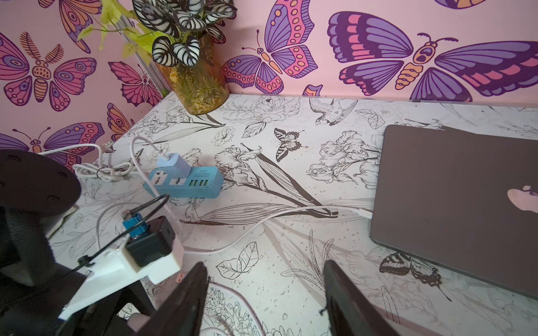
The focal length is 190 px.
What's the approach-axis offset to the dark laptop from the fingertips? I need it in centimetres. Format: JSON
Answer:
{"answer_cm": 13.4}
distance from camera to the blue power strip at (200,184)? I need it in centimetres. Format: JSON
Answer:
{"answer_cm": 34.6}
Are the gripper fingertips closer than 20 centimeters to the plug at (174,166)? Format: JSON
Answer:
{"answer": false}
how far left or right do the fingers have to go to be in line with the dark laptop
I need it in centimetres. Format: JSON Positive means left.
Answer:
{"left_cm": -24.6}
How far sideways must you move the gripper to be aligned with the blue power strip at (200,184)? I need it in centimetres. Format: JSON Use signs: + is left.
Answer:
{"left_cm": 11.8}
